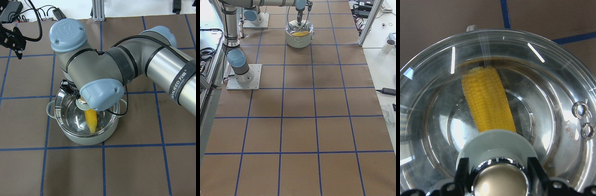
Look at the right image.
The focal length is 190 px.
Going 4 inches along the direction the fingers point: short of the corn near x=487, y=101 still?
No
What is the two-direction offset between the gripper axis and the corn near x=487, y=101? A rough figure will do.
To line the gripper up with the corn near x=487, y=101, it should move 0 inches left and 2 inches up.
